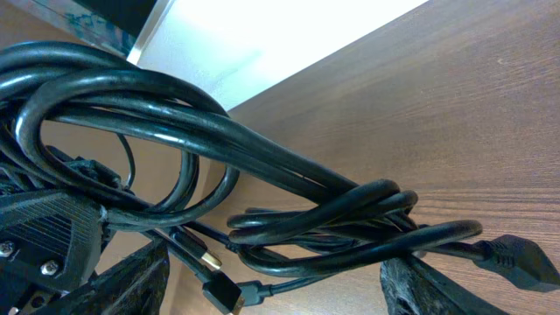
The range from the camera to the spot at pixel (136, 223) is 12.3 centimetres.
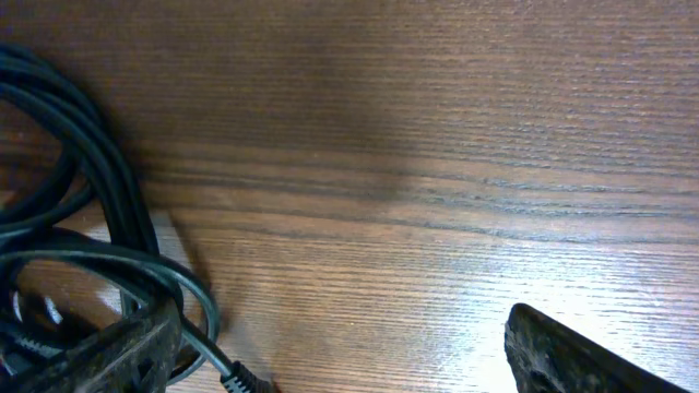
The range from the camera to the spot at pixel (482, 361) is 15.3 centimetres.
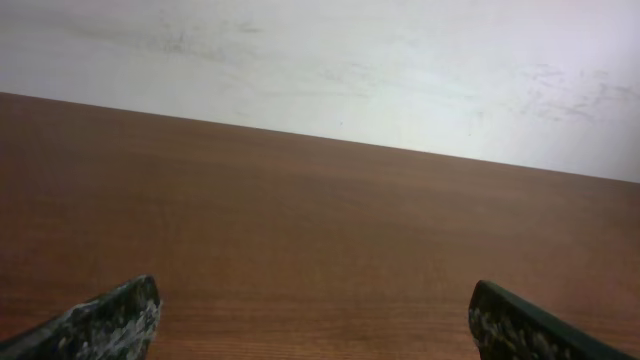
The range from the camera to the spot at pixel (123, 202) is 37.2 centimetres.
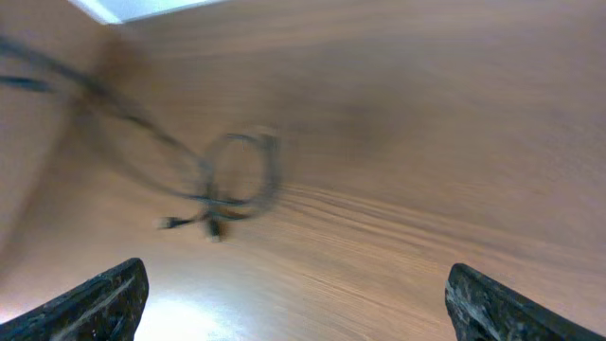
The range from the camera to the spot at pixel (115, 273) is 8.0 centimetres.
